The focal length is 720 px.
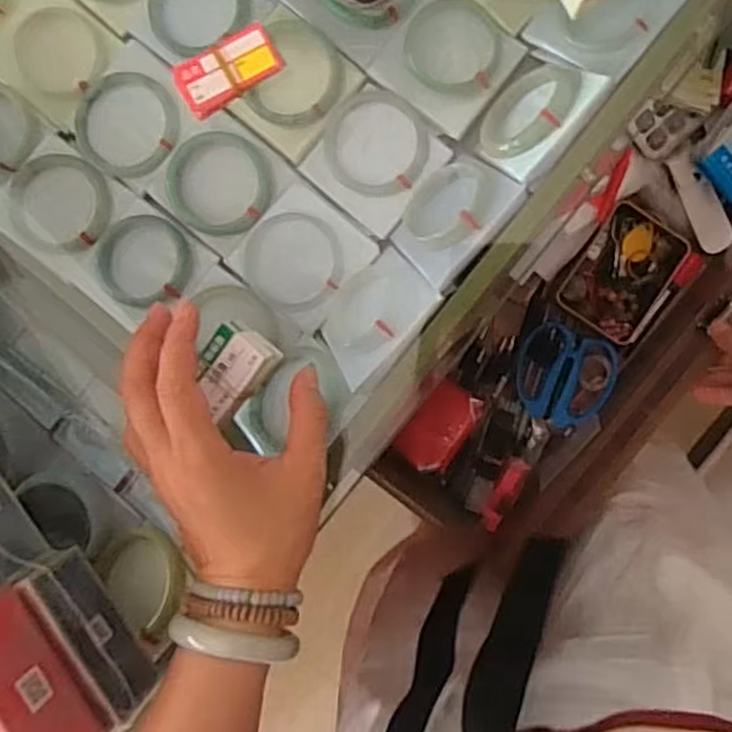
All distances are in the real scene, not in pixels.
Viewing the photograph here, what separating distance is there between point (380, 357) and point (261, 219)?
0.131 meters

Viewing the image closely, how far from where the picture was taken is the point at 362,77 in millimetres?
469

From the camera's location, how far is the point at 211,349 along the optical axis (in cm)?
39.2

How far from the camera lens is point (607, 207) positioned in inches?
24.60

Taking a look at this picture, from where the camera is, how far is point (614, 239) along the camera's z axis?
0.637 metres

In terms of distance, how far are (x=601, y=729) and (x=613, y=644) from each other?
97 millimetres

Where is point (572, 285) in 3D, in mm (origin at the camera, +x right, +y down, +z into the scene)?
(192, -76, 639)

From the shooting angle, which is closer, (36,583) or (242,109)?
(36,583)

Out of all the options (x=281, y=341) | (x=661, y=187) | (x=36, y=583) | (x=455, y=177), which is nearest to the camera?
(x=36, y=583)

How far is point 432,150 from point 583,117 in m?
0.110

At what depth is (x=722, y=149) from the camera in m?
0.583

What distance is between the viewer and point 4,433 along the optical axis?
0.539m

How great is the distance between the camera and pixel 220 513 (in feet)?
1.212

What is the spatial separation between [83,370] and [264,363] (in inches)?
7.73

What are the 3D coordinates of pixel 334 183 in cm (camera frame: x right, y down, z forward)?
(-2.0, -12.4, 48.0)

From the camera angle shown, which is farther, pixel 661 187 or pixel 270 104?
pixel 661 187

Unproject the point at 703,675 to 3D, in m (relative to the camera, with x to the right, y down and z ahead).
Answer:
(0.197, 0.178, 0.413)

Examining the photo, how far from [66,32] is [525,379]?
486mm

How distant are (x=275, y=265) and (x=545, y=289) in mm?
320

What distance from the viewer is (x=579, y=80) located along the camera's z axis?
409 mm

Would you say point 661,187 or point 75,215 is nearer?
point 75,215

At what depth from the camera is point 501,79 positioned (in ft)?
1.482

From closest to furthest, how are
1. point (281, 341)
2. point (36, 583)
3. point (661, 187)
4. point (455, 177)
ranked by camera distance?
point (36, 583) < point (455, 177) < point (281, 341) < point (661, 187)
